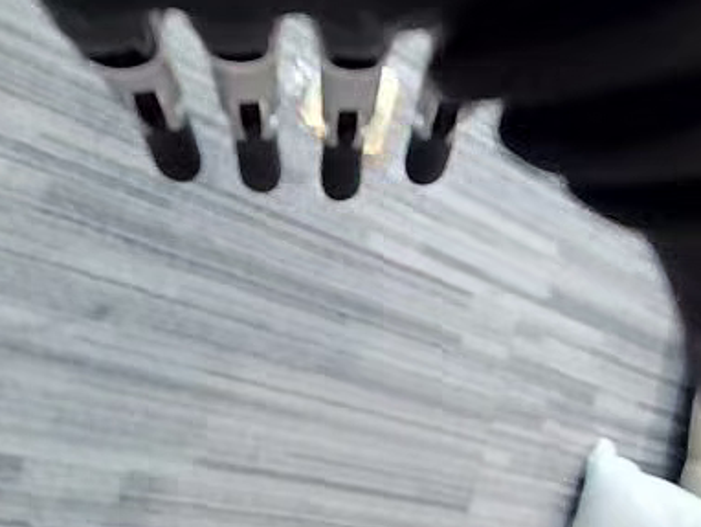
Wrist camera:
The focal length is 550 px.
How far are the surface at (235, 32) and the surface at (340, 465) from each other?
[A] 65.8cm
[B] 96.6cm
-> A
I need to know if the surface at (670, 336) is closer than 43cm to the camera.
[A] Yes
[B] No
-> B
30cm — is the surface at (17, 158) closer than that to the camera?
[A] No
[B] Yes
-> A
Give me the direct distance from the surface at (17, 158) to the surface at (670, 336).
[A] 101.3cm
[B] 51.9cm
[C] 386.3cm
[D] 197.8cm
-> A
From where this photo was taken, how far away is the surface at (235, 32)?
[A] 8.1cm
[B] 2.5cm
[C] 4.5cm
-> A
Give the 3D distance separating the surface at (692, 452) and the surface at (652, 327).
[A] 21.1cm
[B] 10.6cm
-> A
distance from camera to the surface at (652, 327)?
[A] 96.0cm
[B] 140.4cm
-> A
